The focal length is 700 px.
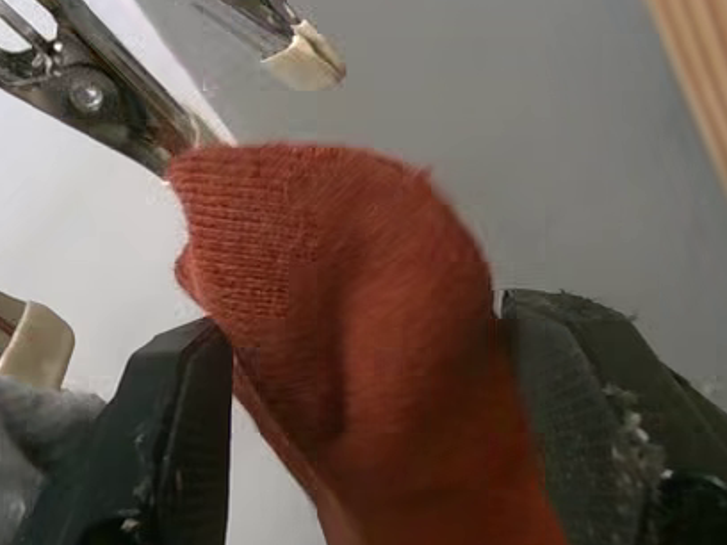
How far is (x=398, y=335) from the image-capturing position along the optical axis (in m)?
0.10

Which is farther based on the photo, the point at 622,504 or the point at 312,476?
the point at 312,476

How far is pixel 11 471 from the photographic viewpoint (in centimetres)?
7.4

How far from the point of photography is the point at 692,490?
6.4 centimetres

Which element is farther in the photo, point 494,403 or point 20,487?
point 494,403

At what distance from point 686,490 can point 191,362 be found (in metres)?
0.05

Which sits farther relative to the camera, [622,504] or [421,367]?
[421,367]

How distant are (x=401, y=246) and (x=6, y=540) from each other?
5.9cm

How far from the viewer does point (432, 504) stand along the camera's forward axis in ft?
0.34

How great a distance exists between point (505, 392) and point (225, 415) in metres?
0.04

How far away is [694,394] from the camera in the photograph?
0.239 ft

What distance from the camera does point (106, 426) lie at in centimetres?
7.1

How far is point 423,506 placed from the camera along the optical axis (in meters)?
0.10

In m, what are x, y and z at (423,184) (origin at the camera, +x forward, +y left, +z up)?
(0.098, -0.008, 0.012)

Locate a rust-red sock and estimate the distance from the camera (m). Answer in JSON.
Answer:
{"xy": [362, 346], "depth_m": 0.097}

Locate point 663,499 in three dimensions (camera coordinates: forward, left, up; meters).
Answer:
(0.065, -0.028, -0.021)

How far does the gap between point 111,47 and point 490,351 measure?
89 millimetres

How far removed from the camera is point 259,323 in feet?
0.31
